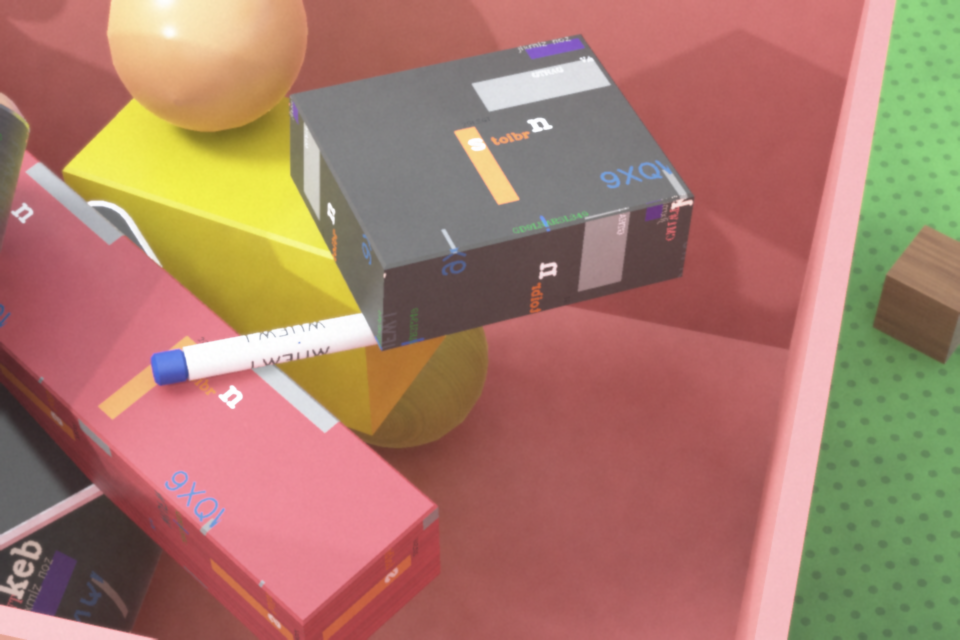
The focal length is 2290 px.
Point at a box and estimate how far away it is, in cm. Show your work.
Position in the image: (486, 189)
Endpoints: (317, 227), (657, 143)
Span in the image = √((657 - 317)² + (227 - 143)²) = 350 px
Real span ≈ 9.2 cm
Distance from the camera = focal length × real span / span in the image = 2290 × 9.2 / 350 = 60.2 cm
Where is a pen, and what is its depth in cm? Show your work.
Position in the image: (261, 349)
Endpoints: (152, 370), (369, 328)
Span in the image = √((369 - 152)² + (370 - 328)²) = 221 px
Real span ≈ 5.7 cm
Distance from the camera = focal length × real span / span in the image = 2290 × 5.7 / 221 = 59.1 cm
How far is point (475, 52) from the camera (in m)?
0.720
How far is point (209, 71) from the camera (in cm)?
63.2
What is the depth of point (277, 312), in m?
0.654
